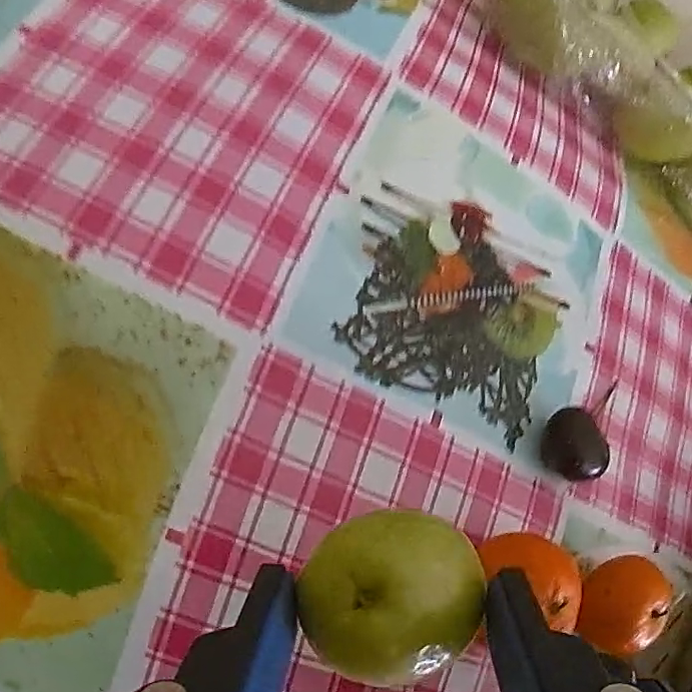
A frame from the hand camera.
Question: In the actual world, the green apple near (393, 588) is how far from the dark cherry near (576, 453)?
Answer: around 121 millimeters

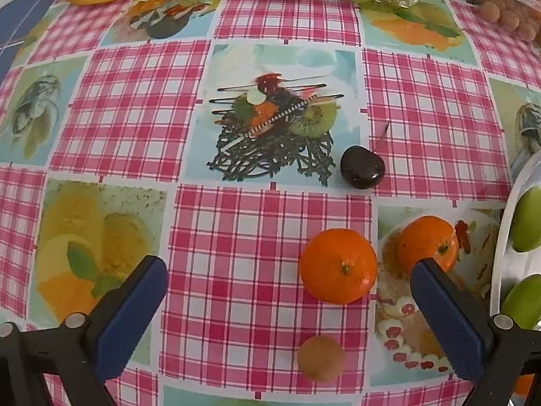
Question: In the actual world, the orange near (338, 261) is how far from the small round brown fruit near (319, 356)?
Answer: around 53 millimeters

